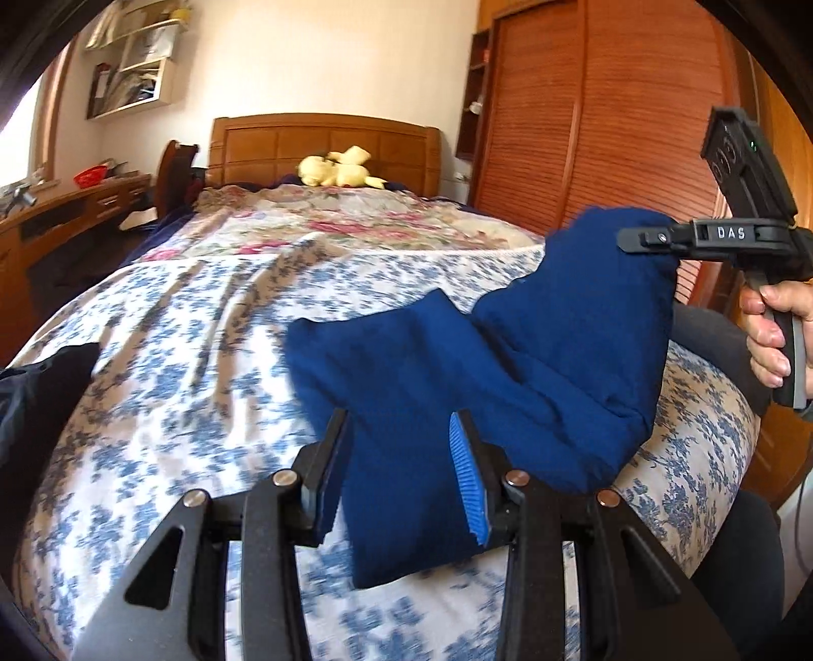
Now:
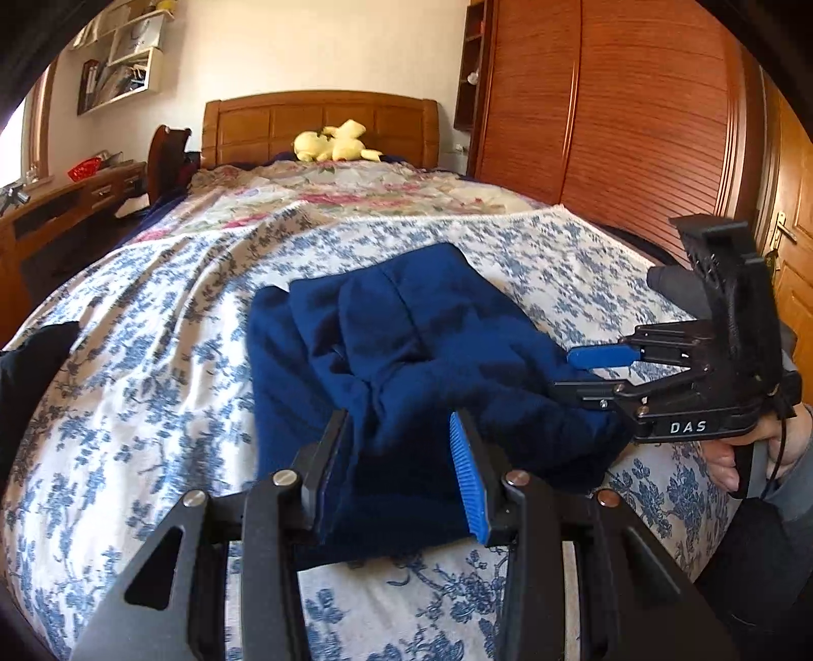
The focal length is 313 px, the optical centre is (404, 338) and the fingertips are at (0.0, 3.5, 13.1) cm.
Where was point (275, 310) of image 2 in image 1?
[312, 347]
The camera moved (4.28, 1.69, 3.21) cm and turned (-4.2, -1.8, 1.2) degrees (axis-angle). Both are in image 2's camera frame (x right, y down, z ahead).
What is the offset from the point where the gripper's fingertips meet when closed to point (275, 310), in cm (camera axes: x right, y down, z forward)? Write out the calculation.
In image 1: (312, 347)
Lens distortion: too large to triangulate
Estimated depth ≈ 28.3 cm
Right of the camera ≈ -12.4 cm
Down from the camera ≈ -2.7 cm
From the fingertips = (right, down, depth) − fingertips = (-12.4, -2.7, 28.3) − (0.0, 3.5, 13.1) = (-12.4, -6.2, 15.2) cm
Between the fingers? no
